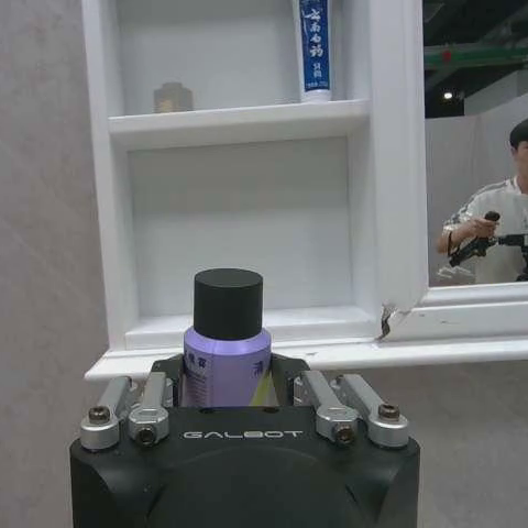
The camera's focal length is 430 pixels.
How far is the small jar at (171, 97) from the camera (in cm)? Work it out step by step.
Physical size ~ 4.4 cm
Endpoints: (153, 97), (193, 97)
Size in pixels = 193 - 153 = 40 px
Distance from the camera = focal length * physical size / size in pixels = 430 * 4.4 / 40 = 47.3 cm
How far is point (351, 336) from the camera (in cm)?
44.1
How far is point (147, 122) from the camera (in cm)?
43.4
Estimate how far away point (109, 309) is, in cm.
45.4
